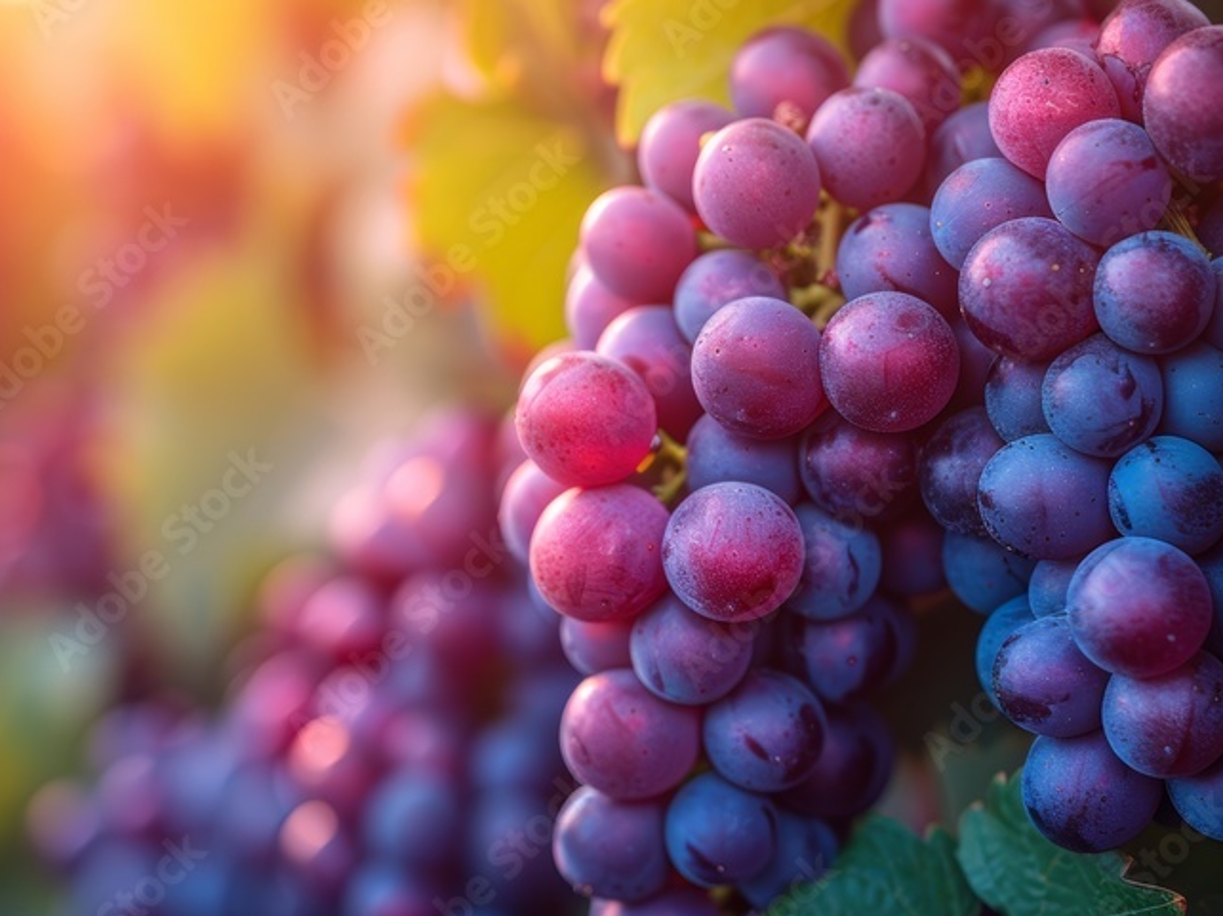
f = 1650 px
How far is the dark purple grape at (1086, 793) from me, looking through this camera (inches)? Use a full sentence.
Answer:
Relative to the camera, the dark purple grape at (1086, 793) sits at a depth of 8.1 in.
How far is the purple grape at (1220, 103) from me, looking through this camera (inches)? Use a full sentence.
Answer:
Relative to the camera, the purple grape at (1220, 103) sits at a depth of 7.6 in.
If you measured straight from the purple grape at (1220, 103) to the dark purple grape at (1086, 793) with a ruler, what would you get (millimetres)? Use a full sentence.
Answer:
The estimated distance from the dark purple grape at (1086, 793) to the purple grape at (1220, 103) is 85 mm.
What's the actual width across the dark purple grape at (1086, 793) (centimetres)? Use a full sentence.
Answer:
For the dark purple grape at (1086, 793), the width is 1.7 cm.
